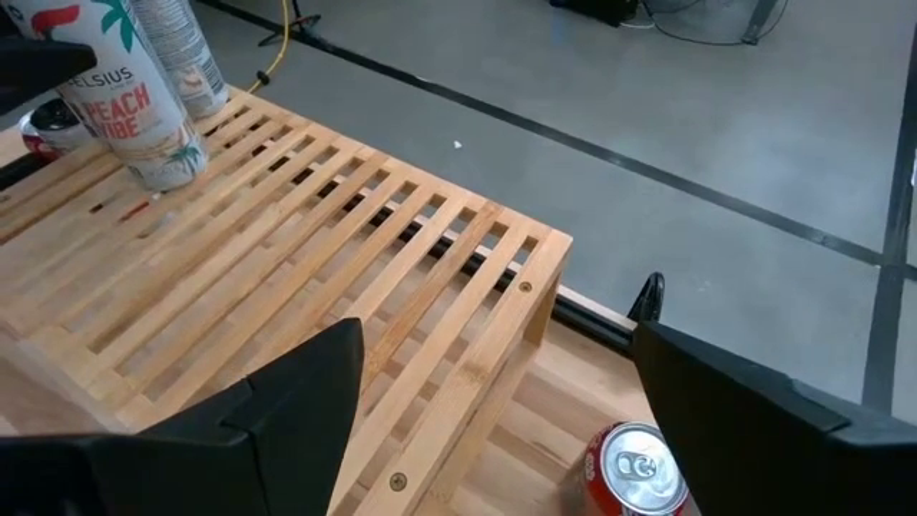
left/right shift for the red Coca-Cola can seen at column 625, row 478 (centimetres; positive means right): 8.5
fingers to the red Coca-Cola can seen at column 625, row 478 forward along the gripper's pointing direction (centimetres): 12.1
